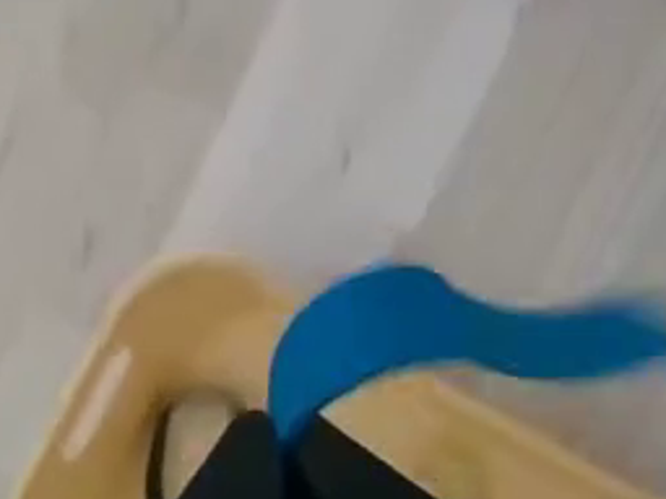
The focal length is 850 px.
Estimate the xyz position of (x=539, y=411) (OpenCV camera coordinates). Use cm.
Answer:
(7.5, 6.1, 32.8)

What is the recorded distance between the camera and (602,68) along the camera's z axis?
0.34 metres

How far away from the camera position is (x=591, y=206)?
333 mm

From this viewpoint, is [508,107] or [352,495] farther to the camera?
[508,107]

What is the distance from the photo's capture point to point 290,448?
0.09m

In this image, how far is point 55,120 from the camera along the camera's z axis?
365 mm

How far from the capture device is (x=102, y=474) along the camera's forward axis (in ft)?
1.03

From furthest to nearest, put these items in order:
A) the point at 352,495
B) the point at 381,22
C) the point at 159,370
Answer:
the point at 381,22 > the point at 159,370 > the point at 352,495

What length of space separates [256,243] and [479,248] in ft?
0.29

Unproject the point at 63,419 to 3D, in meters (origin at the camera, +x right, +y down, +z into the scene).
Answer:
(-0.092, 0.058, 0.276)

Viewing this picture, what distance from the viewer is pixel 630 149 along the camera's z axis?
333mm

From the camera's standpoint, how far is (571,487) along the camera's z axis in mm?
317

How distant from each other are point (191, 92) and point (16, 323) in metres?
0.13

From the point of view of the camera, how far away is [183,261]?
27.9 centimetres

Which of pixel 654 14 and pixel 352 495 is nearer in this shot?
pixel 352 495

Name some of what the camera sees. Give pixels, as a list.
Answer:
- blue rubber band (602, 346)

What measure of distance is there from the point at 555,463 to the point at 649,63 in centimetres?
15.1

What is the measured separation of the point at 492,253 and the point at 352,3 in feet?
0.38
